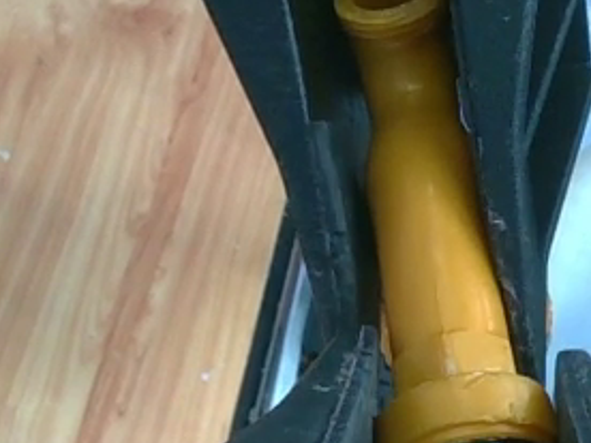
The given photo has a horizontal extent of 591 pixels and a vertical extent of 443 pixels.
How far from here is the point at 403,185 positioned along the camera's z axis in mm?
149

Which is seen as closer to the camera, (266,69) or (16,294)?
(266,69)

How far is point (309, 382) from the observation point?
119 mm

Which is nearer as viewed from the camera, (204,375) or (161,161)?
(204,375)

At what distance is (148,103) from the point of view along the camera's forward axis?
551mm

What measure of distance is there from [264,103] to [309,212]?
0.74 inches

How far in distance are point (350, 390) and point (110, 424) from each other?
1.151 ft

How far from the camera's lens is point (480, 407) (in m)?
0.120

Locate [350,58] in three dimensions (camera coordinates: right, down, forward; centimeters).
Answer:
(1.0, -3.0, 17.1)

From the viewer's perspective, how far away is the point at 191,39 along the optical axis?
1.935ft

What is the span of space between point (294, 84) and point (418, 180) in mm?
25

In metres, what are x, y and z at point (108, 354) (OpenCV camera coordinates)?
(-0.086, 0.063, 0.463)

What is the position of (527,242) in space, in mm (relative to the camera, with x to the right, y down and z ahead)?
(37, 3, 143)

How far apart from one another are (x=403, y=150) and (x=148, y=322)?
347mm

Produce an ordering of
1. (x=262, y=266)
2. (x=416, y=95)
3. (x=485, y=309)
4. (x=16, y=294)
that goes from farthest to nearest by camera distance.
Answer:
(x=262, y=266) → (x=16, y=294) → (x=416, y=95) → (x=485, y=309)

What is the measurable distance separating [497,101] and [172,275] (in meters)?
0.374

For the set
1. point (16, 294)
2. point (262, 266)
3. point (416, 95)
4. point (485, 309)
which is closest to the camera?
point (485, 309)

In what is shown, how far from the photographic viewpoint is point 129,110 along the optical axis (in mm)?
542

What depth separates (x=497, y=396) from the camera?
0.398 feet

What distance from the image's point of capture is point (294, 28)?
0.487 ft

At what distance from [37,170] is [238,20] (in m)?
0.365

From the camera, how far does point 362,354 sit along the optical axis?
0.129 m

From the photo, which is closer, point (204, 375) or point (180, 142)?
point (204, 375)
